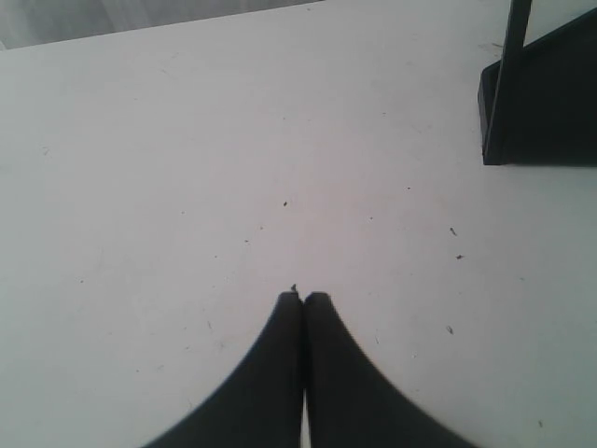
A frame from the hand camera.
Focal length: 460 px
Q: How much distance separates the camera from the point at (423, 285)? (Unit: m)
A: Maybe 0.284 m.
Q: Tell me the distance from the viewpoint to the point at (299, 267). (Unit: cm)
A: 30.9 cm, roughly.
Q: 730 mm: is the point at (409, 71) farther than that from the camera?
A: no
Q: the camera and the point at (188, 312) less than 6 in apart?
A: no
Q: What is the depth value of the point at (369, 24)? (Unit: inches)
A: Roughly 23.6 in from the viewpoint.
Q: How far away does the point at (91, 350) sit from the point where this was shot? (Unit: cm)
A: The depth is 28.4 cm.
